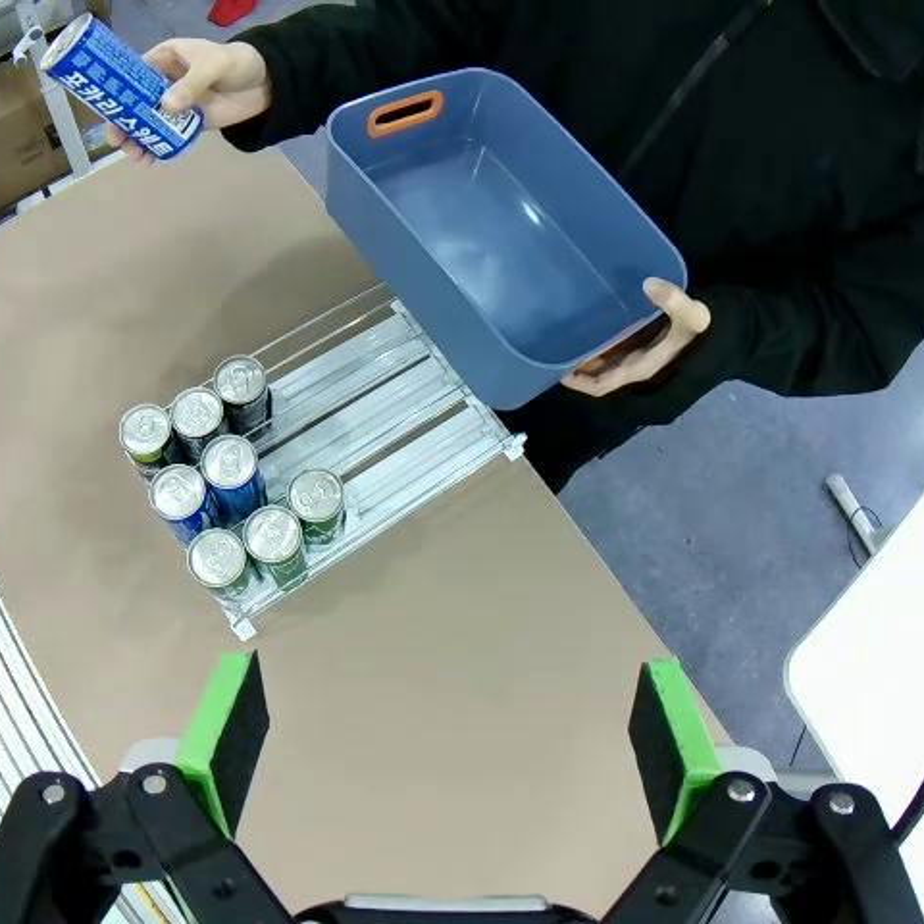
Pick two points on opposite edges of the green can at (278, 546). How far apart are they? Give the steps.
Real span ~ 4.8 cm
Endpoints: (249, 550), (303, 544)
Span in pixels = sqrt((303 - 249)**2 + (550 - 544)**2) = 54 px
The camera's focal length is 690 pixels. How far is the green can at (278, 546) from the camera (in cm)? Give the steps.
Depth = focal length * real span / span in pixels = 690 * 4.8 / 54 = 61.3 cm
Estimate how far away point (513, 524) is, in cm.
77.5
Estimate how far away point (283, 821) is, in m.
0.64
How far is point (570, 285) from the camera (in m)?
0.61
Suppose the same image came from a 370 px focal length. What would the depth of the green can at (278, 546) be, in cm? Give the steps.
Depth = focal length * real span / span in pixels = 370 * 4.8 / 54 = 32.9 cm
